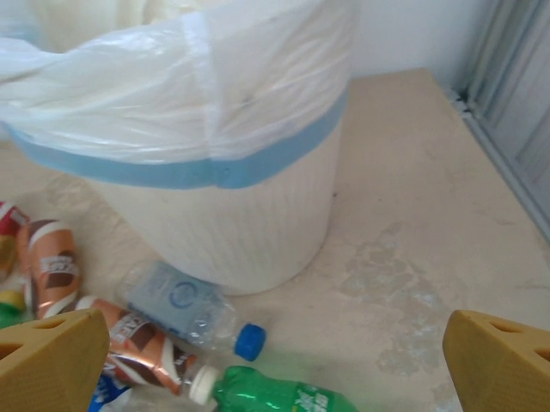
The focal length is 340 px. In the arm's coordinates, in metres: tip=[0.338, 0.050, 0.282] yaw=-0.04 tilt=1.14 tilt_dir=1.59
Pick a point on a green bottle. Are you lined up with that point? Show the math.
Green bottle: pixel (275, 397)
Where the gripper would land if lowered straight down: below the image
Gap right in the image ≈ -0.027 m
Gap up in the image ≈ 0.014 m
Image right, in the arm's axes = (cos(yaw), sin(yaw)) = (cos(-0.04), sin(-0.04)) = (0.999, -0.040)
Image up, in the arm's axes = (-sin(yaw), cos(yaw)) = (0.040, 0.999)
Move = gap right × image right + gap up × image up = -0.027 × (0.999, -0.040) + 0.014 × (0.040, 0.999) = (-0.026, 0.015) m
Target = tip + move = (0.338, 0.050) + (-0.026, 0.015) = (0.312, 0.065) m
Distance to move = √((-0.026)² + 0.015²) = 0.030 m
Lined up (within 0.02 m)? 0.030 ≥ 0.02, so no
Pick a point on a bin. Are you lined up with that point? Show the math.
Bin: pixel (249, 219)
Where the gripper would land if lowered straight down: below the image
Gap right in the image ≈ -0.034 m
Gap up in the image ≈ 0.117 m
Image right, in the arm's axes = (cos(yaw), sin(yaw)) = (cos(-0.04), sin(-0.04)) = (0.999, -0.040)
Image up, in the arm's axes = (-sin(yaw), cos(yaw)) = (0.040, 0.999)
Move = gap right × image right + gap up × image up = -0.034 × (0.999, -0.040) + 0.117 × (0.040, 0.999) = (-0.029, 0.118) m
Target = tip + move = (0.338, 0.050) + (-0.029, 0.118) = (0.309, 0.168) m
Distance to move = √((-0.029)² + 0.118²) = 0.122 m
Lined up (within 0.02 m)? 0.122 ≥ 0.02, so no
